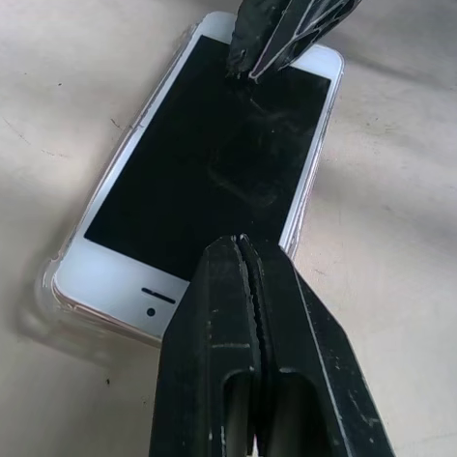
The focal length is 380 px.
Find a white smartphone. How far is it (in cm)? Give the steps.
Position in the image: (214, 162)
Endpoints: (125, 137), (298, 227)
Apparent span = √((298 - 125)² + (227 - 137)²) = 195 px
Actual span ≈ 6.3 cm
Depth = focal length × actual span / apparent span = 380 × 6.3 / 195 = 12.3 cm
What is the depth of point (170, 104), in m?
0.132
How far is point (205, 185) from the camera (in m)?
0.117
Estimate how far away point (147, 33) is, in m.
0.149
